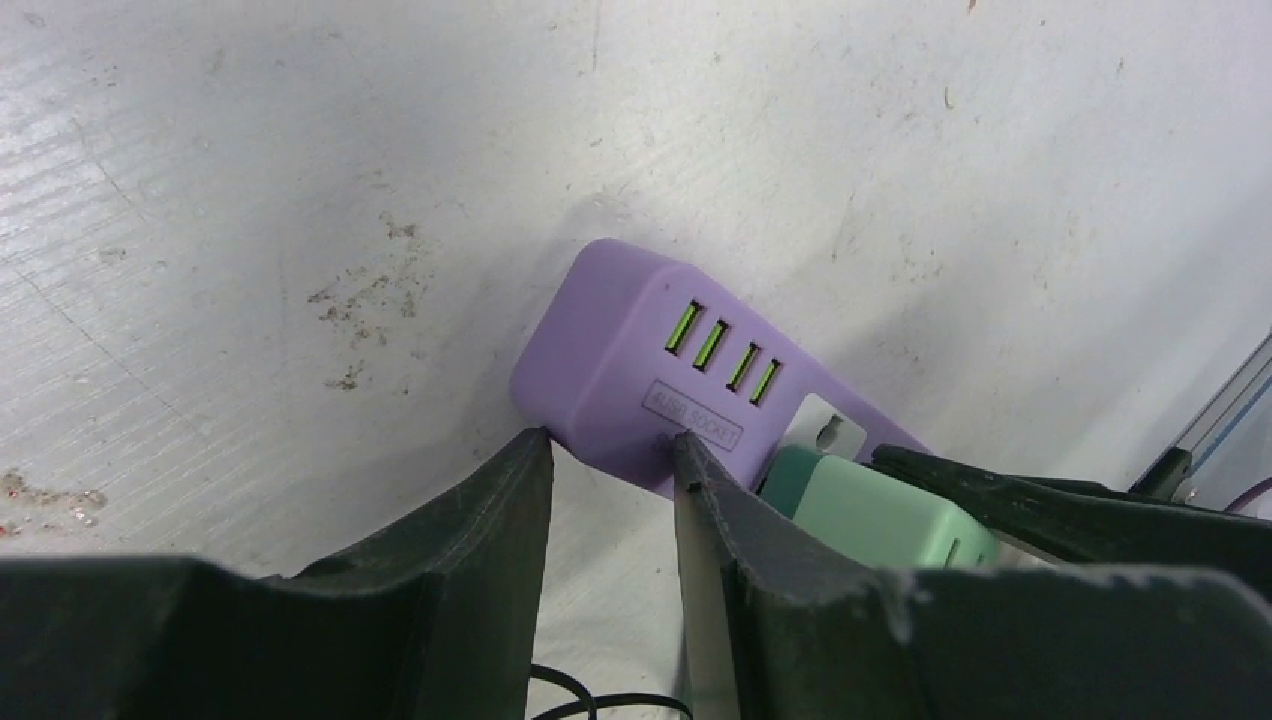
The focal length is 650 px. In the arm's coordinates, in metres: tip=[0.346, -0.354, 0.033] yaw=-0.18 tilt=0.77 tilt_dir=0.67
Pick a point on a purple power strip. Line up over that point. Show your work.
Purple power strip: pixel (651, 360)
Going straight down, the gripper lands at: (610, 441)
Error right in the image ≈ 0.006 m
Error up in the image ≈ 0.021 m
Image right, in the arm's axes = (cos(yaw), sin(yaw)) = (cos(-0.18), sin(-0.18)) = (0.984, -0.179)
Image up, in the arm's axes = (-sin(yaw), cos(yaw)) = (0.179, 0.984)
Move = error right × image right + error up × image up = 0.006 × (0.984, -0.179) + 0.021 × (0.179, 0.984) = (0.010, 0.020) m
New position = tip + move = (0.346, -0.354) + (0.010, 0.020) = (0.356, -0.334) m
Distance to move = √(0.010² + 0.020²) = 0.022 m
Lined up to begin with (within 0.02 m)? 0.022 ≥ 0.02, so no
